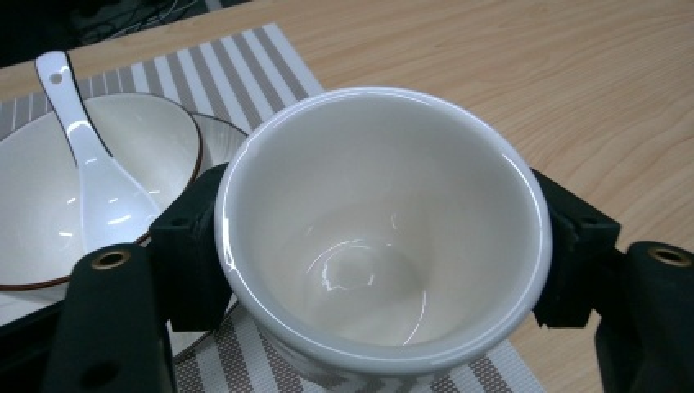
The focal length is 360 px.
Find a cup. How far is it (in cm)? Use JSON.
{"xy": [382, 238], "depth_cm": 12.2}
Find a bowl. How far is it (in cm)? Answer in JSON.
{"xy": [33, 189], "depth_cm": 18.5}
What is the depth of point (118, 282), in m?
0.06
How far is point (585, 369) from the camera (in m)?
0.18
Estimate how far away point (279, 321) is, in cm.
6.5
